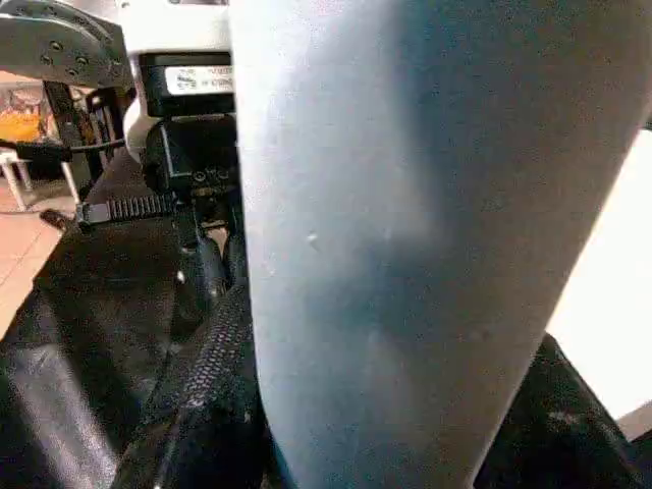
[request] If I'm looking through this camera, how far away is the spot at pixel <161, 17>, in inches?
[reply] 7.0
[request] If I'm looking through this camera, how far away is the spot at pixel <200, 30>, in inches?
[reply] 7.2
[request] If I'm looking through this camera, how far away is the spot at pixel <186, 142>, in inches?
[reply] 8.0
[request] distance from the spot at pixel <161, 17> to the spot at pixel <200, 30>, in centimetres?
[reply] 1.7
